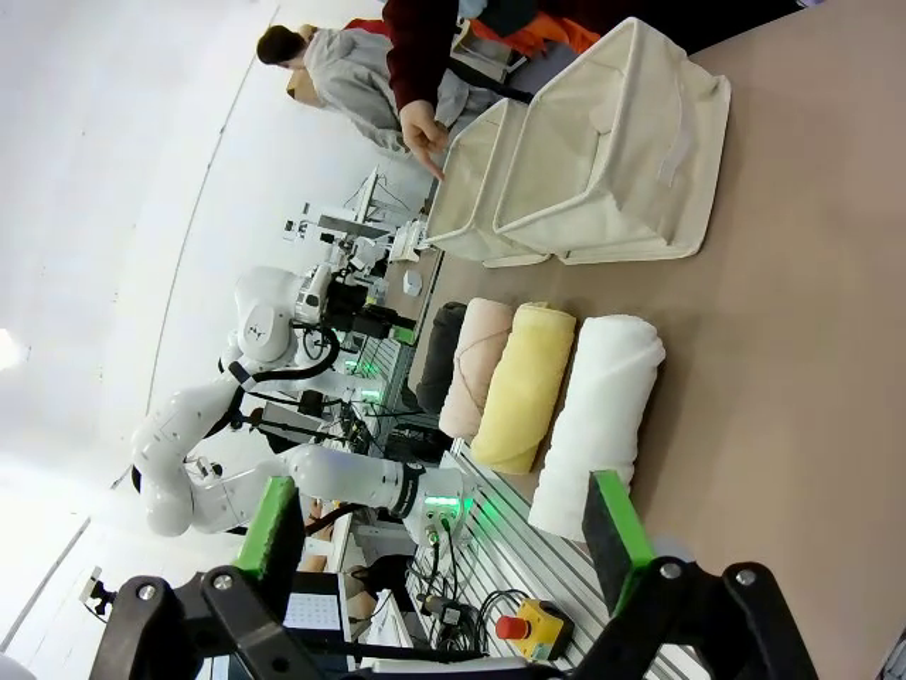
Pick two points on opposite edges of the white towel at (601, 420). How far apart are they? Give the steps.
True size: about 20.9 cm
Endpoints: (569, 537), (630, 316)
Apparent size = sqrt((630 - 569)^2 + (537 - 316)^2) = 229 px
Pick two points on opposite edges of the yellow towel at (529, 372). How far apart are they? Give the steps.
True size: about 20.9 cm
Endpoints: (499, 471), (549, 309)
Apparent size = sqrt((549 - 499)^2 + (471 - 309)^2) = 170 px
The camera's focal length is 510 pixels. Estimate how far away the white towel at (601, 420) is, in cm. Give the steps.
Depth = focal length * true size / apparent size = 510 * 20.9 / 229 = 46.5 cm
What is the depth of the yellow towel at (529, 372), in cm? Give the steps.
Depth = focal length * true size / apparent size = 510 * 20.9 / 170 = 62.7 cm
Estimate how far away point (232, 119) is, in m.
4.054
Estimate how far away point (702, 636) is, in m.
0.086
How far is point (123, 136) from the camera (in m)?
3.691
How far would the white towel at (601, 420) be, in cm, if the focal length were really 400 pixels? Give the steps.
Depth = focal length * true size / apparent size = 400 * 20.9 / 229 = 36.5 cm
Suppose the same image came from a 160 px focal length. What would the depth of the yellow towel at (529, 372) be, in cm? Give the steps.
Depth = focal length * true size / apparent size = 160 * 20.9 / 170 = 19.7 cm
